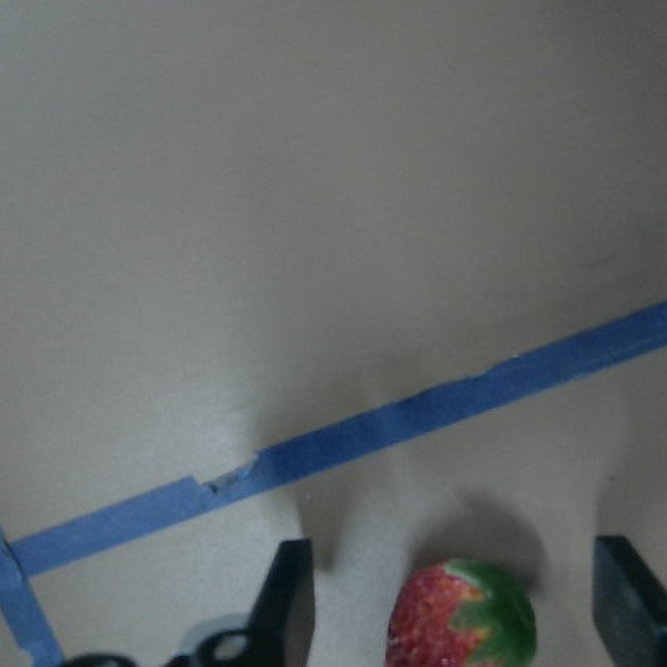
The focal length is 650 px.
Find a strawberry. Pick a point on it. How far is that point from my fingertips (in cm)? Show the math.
Where the fingertips would meet: pixel (451, 568), depth ≈ 16.0 cm
Strawberry: pixel (463, 612), depth ≈ 13.4 cm
Ahead = object depth - fingertip depth = 13.4 - 16.0 = -2.6 cm
Right of the fingertips ≈ 0.0 cm
Down from the fingertips ≈ 0.0 cm
Distance = sqrt(ahead^2 + right^2 + down^2) = sqrt((-2.6)^2 + 0.0^2 + 0.0^2) = 2.6 cm
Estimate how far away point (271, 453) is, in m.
0.151
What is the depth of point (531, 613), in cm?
14.2
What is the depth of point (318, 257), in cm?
14.4
